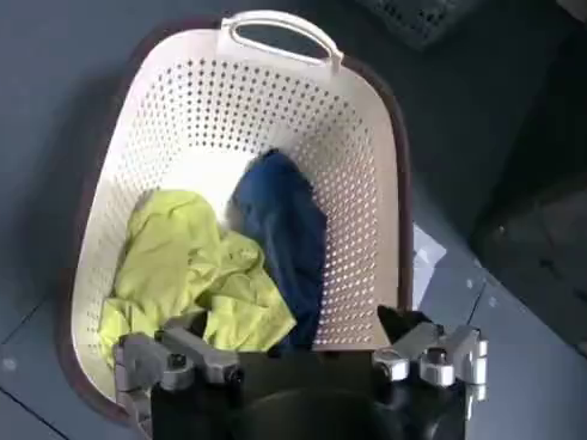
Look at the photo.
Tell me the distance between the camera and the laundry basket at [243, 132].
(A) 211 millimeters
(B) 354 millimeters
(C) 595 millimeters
(C)
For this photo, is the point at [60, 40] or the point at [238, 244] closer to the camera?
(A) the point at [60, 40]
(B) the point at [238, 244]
(B)
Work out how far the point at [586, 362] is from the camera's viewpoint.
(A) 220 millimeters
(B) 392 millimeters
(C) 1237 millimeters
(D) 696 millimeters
(D)
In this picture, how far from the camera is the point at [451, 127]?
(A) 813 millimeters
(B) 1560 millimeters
(A)
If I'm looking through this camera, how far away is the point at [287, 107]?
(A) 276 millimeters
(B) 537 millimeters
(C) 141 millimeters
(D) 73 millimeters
(B)
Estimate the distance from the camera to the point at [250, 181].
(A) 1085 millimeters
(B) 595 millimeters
(B)
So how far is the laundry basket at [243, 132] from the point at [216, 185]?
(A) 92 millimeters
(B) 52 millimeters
(A)
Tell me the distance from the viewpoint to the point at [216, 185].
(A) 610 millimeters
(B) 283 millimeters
(A)
